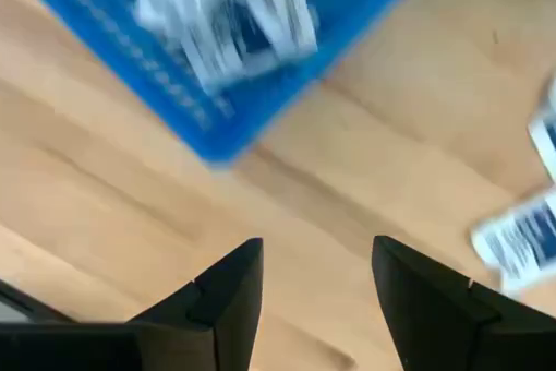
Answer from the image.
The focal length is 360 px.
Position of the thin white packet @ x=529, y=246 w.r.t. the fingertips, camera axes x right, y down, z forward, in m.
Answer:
(0.124, 0.012, 0.082)
